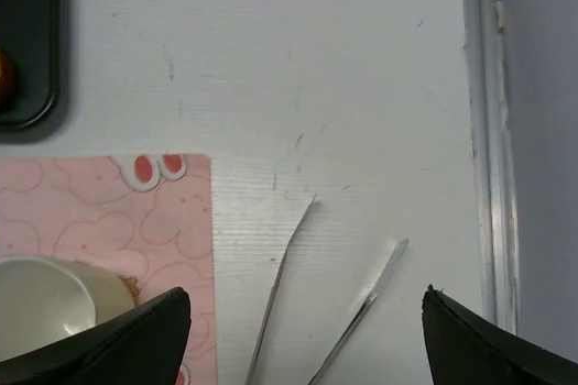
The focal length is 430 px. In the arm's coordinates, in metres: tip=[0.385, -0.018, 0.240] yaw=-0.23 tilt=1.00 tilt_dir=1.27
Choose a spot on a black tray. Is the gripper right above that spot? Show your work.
Black tray: pixel (17, 12)
Spot straight below the gripper: (287, 297)
Gap right in the picture ≈ -0.233 m
Gap up in the picture ≈ 0.236 m
Picture right, in the arm's axes = (cos(yaw), sin(yaw)) = (cos(-0.23), sin(-0.23)) = (0.974, -0.228)
Picture up, in the arm's axes = (-sin(yaw), cos(yaw)) = (0.228, 0.974)
Move = gap right × picture right + gap up × picture up = -0.233 × (0.974, -0.228) + 0.236 × (0.228, 0.974) = (-0.173, 0.283) m
Goal = tip + move = (0.385, -0.018) + (-0.173, 0.283) = (0.212, 0.265) m
Length of the move = √((-0.173)² + 0.283²) = 0.332 m
Lined up (within 0.02 m)? 0.332 ≥ 0.02, so no
